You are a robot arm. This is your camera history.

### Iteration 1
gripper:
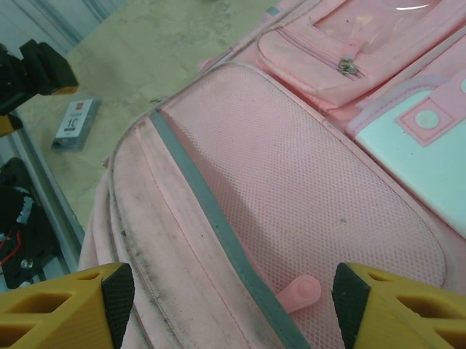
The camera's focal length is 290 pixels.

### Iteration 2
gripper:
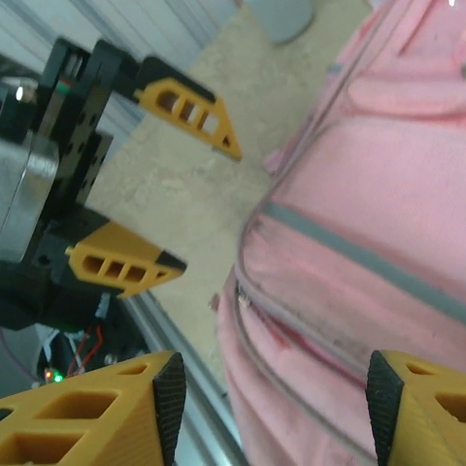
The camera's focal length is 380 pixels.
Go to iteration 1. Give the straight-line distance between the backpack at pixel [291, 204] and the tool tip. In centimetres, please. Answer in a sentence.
From the fingertips, the distance to the backpack at pixel [291, 204] comes to 10 centimeters.

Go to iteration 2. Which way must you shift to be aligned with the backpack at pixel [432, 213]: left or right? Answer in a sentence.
With respect to the fingers, the backpack at pixel [432, 213] is located on the right.

